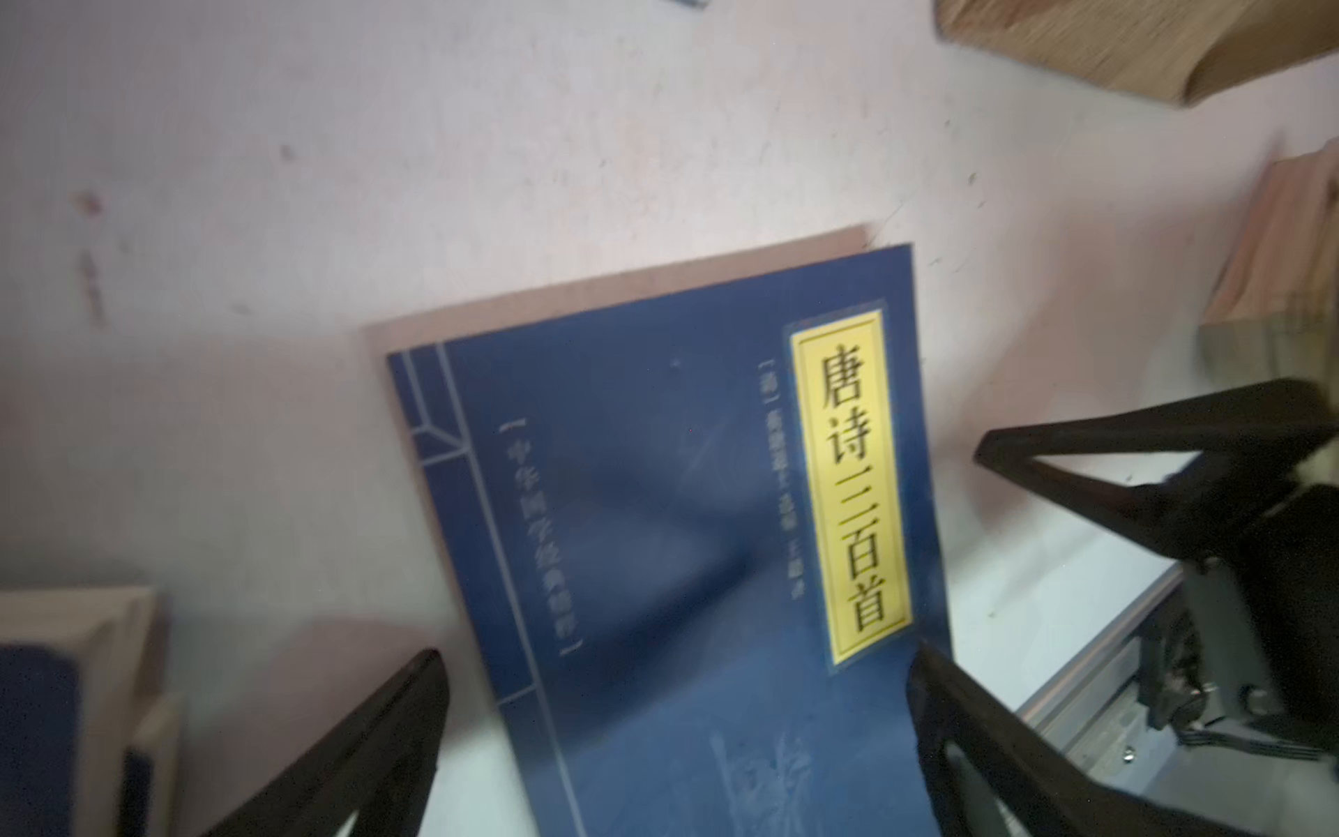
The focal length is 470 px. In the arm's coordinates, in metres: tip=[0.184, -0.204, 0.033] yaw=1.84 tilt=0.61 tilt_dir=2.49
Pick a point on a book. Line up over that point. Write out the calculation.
Book: pixel (689, 543)
Spot straight below the gripper: (626, 620)
Offset right in the picture ≈ 0.018 m
Offset up in the picture ≈ 0.016 m
Picture right, in the arm's axes = (cos(yaw), sin(yaw)) = (cos(1.84), sin(1.84)) = (-0.266, 0.964)
Picture up, in the arm's axes = (-sin(yaw), cos(yaw)) = (-0.964, -0.266)
Move = offset right · picture right + offset up · picture up = 0.018 · (-0.266, 0.964) + 0.016 · (-0.964, -0.266) = (-0.020, 0.013) m
Target = tip + move = (0.184, -0.204) + (-0.020, 0.013) = (0.164, -0.191) m
Length of the move = √((-0.020)² + 0.013²) = 0.024 m
Already lined up (within 0.02 m)? 0.024 ≥ 0.02, so no
